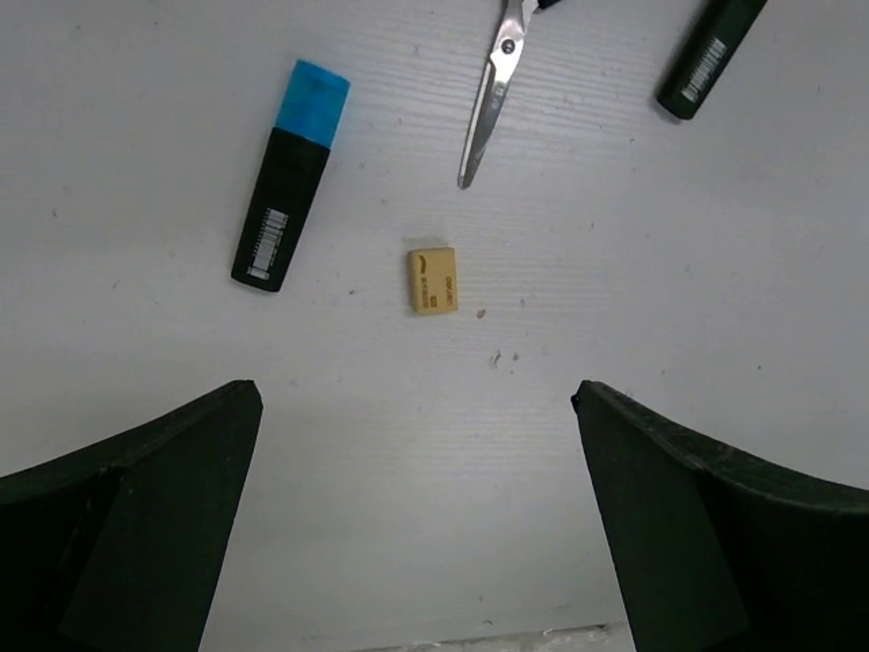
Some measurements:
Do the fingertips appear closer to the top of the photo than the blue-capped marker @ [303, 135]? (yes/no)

No.

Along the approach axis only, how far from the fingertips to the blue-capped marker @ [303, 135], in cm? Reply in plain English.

To be level with the blue-capped marker @ [303, 135], the gripper must still advance 13.8 cm.

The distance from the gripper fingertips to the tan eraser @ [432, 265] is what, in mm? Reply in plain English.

The tan eraser @ [432, 265] sits 129 mm from the gripper's fingertips.

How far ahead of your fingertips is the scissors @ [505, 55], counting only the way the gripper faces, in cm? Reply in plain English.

Along the tool axis, the scissors @ [505, 55] sits beyond the tool tip by 19.2 cm.

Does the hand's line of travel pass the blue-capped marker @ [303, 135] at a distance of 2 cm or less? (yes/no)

no

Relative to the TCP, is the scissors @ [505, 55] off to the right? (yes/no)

yes

